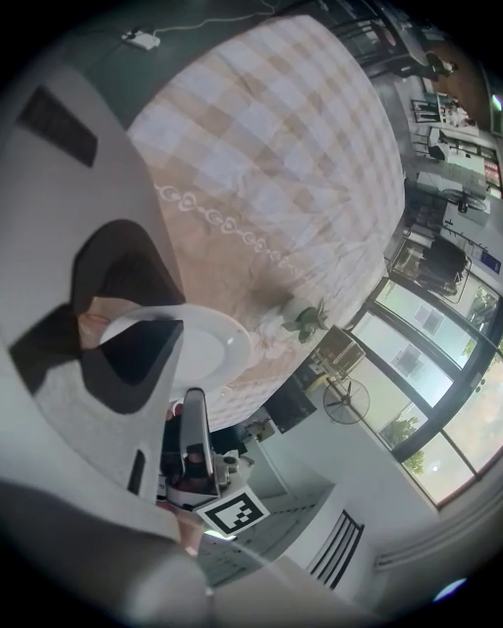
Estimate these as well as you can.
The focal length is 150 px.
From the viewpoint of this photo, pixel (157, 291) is 9 cm away.
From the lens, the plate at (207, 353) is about 15 cm away.
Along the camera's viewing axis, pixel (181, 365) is 15 cm out.
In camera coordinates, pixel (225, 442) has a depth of 257 cm.
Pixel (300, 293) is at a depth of 28 cm.
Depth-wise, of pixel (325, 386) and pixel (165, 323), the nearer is pixel (165, 323).
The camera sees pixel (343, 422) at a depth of 190 cm.
